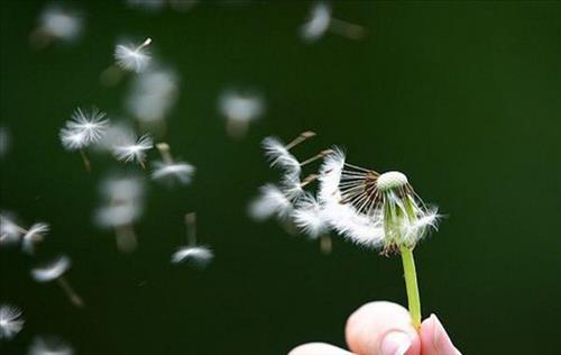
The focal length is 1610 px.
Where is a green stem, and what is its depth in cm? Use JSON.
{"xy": [411, 285], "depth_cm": 34.8}
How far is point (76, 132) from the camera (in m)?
0.458
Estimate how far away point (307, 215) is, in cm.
41.3
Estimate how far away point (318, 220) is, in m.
0.411
